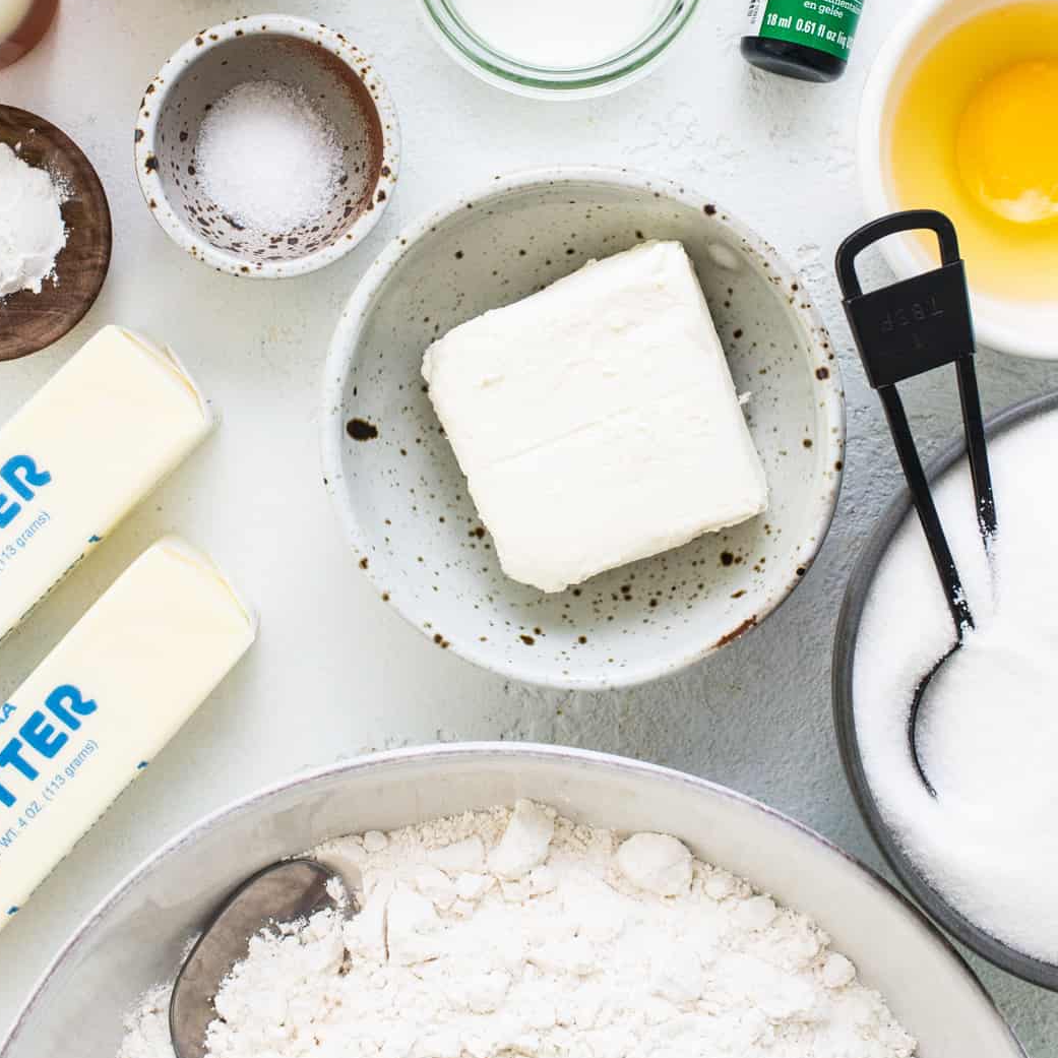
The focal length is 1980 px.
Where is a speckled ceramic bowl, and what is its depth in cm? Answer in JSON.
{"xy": [432, 488], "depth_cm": 49.7}
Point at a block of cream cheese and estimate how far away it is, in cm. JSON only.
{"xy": [599, 418], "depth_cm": 46.9}
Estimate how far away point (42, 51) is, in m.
0.525
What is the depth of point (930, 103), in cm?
49.5
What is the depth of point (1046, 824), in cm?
43.5
